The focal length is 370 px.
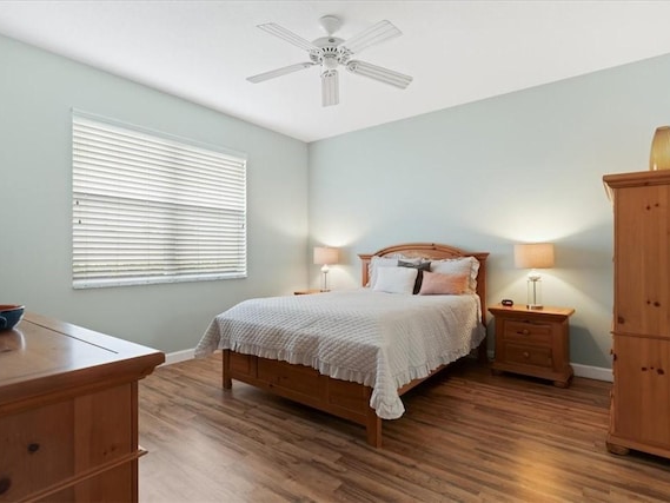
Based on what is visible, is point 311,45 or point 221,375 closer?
point 311,45

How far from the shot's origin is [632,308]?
79.0 inches

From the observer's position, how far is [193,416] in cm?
264

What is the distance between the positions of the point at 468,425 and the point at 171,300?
9.89 ft

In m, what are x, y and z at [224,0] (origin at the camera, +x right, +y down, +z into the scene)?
(-0.71, -1.61, 2.42)

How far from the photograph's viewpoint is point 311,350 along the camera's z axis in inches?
99.2

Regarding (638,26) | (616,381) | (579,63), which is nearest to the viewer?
(616,381)

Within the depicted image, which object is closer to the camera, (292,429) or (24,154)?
(292,429)

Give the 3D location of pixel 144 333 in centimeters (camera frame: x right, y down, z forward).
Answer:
(-183, 79, 366)

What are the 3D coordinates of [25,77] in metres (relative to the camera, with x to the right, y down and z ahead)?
(-2.40, -1.35, 2.97)

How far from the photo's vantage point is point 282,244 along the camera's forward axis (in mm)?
5149

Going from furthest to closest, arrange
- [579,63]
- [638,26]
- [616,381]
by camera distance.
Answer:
[579,63]
[638,26]
[616,381]

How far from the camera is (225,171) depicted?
445 cm

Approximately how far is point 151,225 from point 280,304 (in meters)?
1.71

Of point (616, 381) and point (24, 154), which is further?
point (24, 154)

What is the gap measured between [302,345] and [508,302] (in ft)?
7.07

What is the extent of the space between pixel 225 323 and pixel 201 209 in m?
1.67

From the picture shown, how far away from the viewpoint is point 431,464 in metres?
2.00

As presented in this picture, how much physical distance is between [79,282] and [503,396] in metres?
3.64

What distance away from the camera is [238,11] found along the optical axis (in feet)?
8.28

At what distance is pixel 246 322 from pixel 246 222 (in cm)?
202

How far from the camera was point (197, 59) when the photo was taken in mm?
3140

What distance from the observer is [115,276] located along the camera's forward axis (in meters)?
3.50
